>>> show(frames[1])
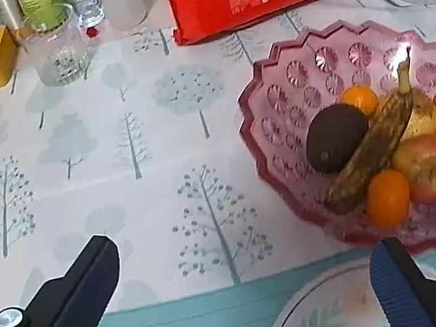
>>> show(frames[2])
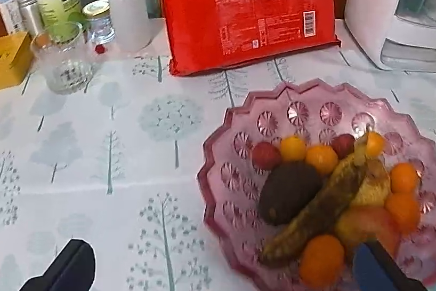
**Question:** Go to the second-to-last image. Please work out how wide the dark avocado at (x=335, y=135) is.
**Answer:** The dark avocado at (x=335, y=135): about 0.048 meters.

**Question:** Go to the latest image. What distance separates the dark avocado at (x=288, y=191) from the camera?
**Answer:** Estimated at 0.309 meters.

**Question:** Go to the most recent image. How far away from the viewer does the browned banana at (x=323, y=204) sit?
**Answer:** 0.292 meters.

